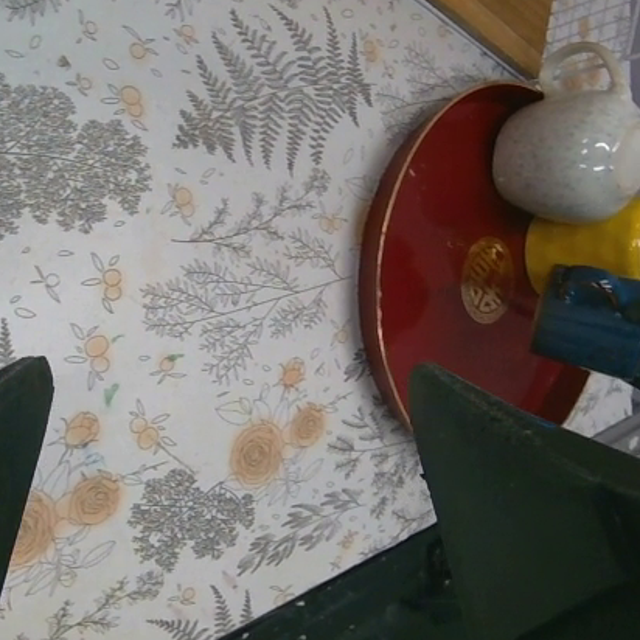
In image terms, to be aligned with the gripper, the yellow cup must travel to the left.
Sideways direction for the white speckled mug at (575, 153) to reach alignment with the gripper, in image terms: left.
